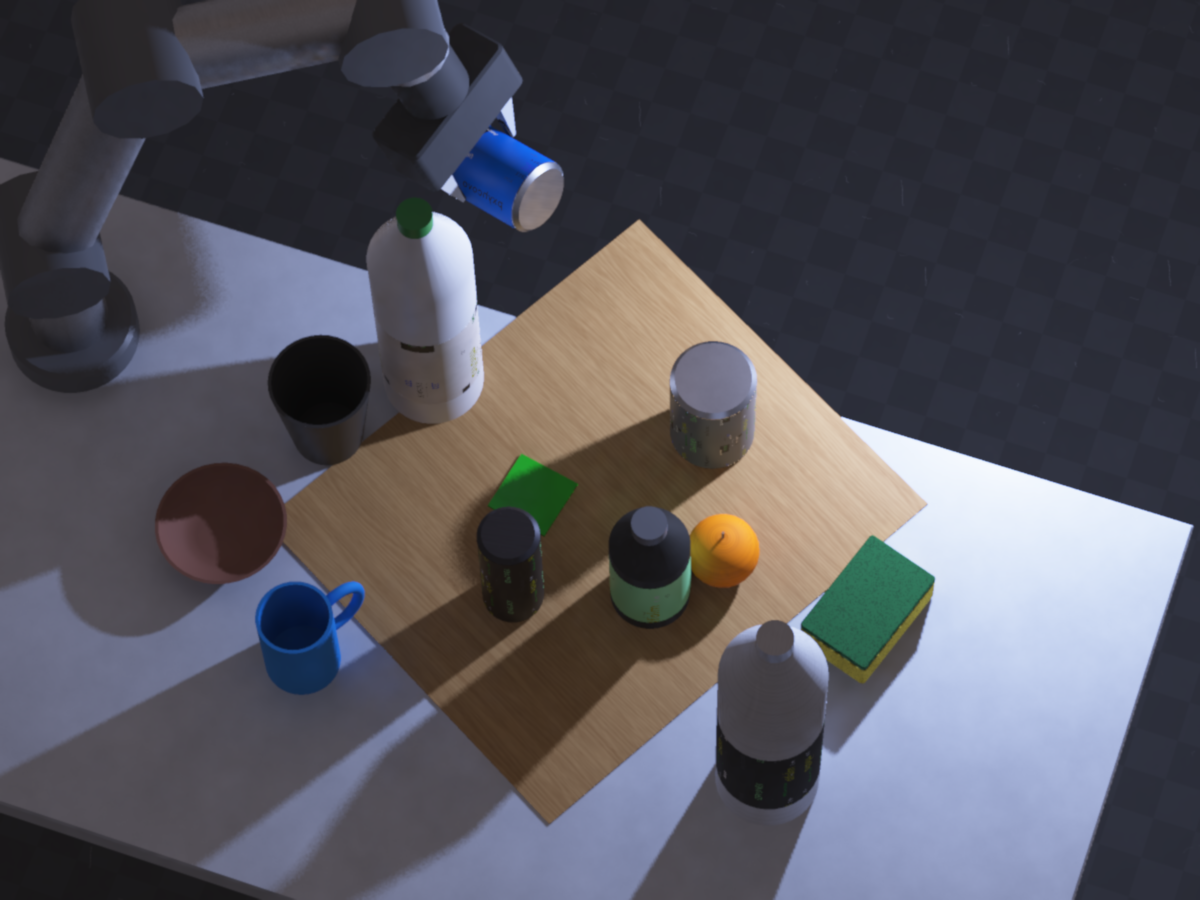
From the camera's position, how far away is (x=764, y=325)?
4.505 m

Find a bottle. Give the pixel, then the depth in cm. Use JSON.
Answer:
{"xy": [426, 314], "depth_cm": 358.9}

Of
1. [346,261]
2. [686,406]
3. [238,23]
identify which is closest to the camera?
[238,23]

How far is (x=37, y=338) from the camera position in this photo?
3.787m

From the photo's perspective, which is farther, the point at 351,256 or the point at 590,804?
the point at 351,256

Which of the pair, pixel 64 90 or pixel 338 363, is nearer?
pixel 338 363

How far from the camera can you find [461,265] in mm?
3575

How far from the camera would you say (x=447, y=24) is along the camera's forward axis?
15.292 feet

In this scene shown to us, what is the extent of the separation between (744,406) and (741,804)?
1.113 ft

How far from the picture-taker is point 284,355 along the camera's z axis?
370.1cm

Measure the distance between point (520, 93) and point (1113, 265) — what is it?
657 millimetres

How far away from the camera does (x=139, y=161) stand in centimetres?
459.7

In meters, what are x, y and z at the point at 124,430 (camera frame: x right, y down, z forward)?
(-0.416, -0.017, 3.788)

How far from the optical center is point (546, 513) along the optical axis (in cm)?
374.4

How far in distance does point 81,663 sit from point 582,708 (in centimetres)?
43.1

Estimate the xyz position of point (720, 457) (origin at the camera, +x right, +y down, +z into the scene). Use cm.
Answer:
(10.4, 0.6, 373.7)

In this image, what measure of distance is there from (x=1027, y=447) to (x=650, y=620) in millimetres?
870

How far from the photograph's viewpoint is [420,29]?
3.441 meters

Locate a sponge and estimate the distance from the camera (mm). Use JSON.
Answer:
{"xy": [868, 608], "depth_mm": 3664}
